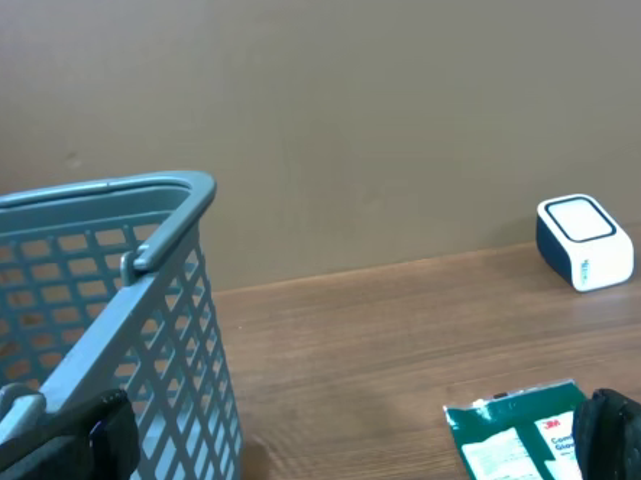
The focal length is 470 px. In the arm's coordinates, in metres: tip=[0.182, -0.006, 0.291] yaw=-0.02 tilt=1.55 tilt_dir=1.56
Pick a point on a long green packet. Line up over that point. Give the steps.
Long green packet: pixel (511, 431)
Where the gripper would land: below the picture
Gap right in the picture ~ 0.096 m
Gap up in the picture ~ 0.234 m
Picture right, in the arm's axes = (cos(yaw), sin(yaw)) = (cos(-0.02), sin(-0.02)) = (1.000, -0.020)
Picture up, in the arm's axes = (-sin(yaw), cos(yaw)) = (0.020, 1.000)
Move = gap right * picture right + gap up * picture up = 0.096 * (1.000, -0.020) + 0.234 * (0.020, 1.000) = (0.101, 0.232) m
Target = tip + move = (0.182, -0.006) + (0.101, 0.232) = (0.283, 0.226) m
Length of the move = sqrt(0.101**2 + 0.232**2) = 0.253 m
Lined up before the move (within 0.02 m)? 0.253 >= 0.02, so no
